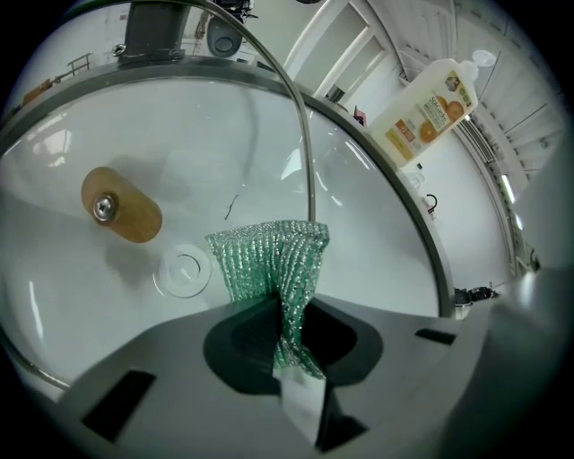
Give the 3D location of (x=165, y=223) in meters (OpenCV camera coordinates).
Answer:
(-0.147, -0.006, 0.130)

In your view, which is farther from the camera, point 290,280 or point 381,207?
point 381,207

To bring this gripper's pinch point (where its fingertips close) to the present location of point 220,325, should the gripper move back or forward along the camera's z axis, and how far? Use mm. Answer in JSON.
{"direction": "back", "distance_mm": 55}

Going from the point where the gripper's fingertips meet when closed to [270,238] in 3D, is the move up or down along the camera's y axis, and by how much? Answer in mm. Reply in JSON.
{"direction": "up", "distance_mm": 46}

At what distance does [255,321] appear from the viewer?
0.221ft

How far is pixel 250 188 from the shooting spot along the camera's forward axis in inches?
6.65

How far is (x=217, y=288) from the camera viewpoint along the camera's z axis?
0.136 m

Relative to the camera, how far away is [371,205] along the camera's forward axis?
0.158 m

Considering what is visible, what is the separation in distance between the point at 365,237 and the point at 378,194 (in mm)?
57

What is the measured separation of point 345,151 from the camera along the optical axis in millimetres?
155

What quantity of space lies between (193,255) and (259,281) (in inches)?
3.80

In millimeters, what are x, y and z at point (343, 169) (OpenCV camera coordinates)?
(72, -77, 161)

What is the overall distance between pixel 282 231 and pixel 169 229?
5.56 inches

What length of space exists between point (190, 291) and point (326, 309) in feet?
0.463

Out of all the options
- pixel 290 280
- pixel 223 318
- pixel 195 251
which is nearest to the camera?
pixel 223 318

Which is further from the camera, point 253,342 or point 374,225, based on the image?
point 374,225

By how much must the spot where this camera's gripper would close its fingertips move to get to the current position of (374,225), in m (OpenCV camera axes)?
(0.105, -0.057, 0.049)

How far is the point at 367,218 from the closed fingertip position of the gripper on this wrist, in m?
0.127

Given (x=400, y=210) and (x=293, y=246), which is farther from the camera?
(x=400, y=210)

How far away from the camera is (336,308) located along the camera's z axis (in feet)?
0.236

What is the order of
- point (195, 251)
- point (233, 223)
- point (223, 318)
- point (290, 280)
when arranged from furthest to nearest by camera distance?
point (233, 223)
point (195, 251)
point (290, 280)
point (223, 318)

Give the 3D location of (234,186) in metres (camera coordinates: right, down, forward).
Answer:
(-0.067, -0.054, 0.161)

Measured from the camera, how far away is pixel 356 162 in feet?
0.508

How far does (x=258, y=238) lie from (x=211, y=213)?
0.320 ft

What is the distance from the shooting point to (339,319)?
0.062 metres

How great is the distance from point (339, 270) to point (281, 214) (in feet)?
0.342

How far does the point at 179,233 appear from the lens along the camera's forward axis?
136 mm
